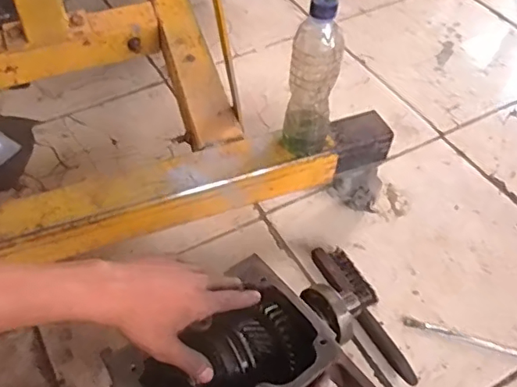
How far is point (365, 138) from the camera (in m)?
0.81
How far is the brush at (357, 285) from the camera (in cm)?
79.0
